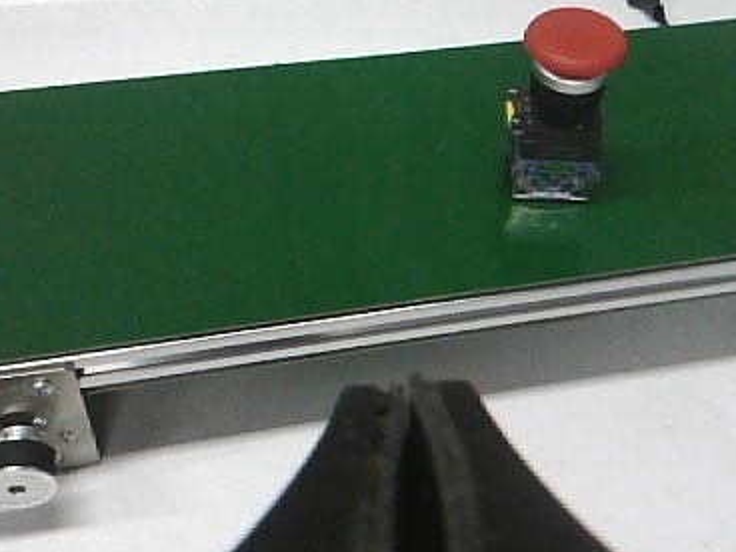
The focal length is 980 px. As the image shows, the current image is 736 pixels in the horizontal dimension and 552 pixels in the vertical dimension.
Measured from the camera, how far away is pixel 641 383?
43.1 centimetres

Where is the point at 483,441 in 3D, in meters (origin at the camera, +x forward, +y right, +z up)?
(0.099, 0.012, -0.016)

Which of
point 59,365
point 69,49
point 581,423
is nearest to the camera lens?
point 59,365

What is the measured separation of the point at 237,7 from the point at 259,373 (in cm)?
26.9

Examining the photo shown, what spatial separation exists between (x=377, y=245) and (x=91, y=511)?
151mm

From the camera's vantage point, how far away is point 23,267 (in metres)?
0.379

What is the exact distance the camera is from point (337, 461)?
9.7 centimetres

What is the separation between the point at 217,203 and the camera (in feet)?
1.319

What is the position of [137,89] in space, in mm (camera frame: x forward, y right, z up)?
(444, -104, 85)

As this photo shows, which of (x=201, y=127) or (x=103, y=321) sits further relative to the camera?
(x=201, y=127)

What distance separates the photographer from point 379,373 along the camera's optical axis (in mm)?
435

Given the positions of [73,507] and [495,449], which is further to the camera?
[73,507]

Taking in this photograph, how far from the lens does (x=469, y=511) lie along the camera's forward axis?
8.5 centimetres

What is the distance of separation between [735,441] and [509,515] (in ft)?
1.190

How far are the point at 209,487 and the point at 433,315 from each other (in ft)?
0.376

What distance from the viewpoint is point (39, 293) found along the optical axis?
0.371 metres

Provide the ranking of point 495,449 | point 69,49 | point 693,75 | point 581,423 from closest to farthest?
1. point 495,449
2. point 581,423
3. point 693,75
4. point 69,49

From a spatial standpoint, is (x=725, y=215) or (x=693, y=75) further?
(x=693, y=75)

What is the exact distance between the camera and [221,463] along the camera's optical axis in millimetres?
405

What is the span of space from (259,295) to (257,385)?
69 mm

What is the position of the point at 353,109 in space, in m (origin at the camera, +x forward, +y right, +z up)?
(0.438, -0.007, 0.075)

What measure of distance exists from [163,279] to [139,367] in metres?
0.035

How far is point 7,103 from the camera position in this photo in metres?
0.436
